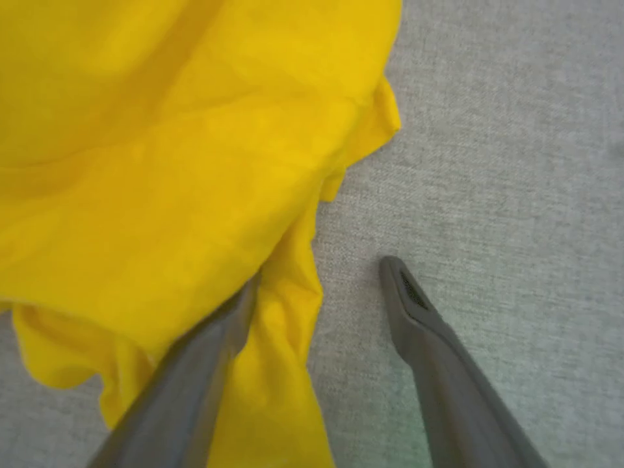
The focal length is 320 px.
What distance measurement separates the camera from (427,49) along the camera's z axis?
119 mm

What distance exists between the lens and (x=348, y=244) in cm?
10.8

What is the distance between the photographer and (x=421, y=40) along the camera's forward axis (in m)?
0.120

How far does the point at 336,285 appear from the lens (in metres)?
0.106

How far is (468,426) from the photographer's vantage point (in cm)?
5.9

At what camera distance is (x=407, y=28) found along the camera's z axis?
0.395 feet

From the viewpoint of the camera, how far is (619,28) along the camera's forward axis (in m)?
0.120

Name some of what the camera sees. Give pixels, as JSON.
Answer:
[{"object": "garment", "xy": [151, 163]}]

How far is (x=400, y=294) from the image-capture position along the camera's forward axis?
0.288 feet
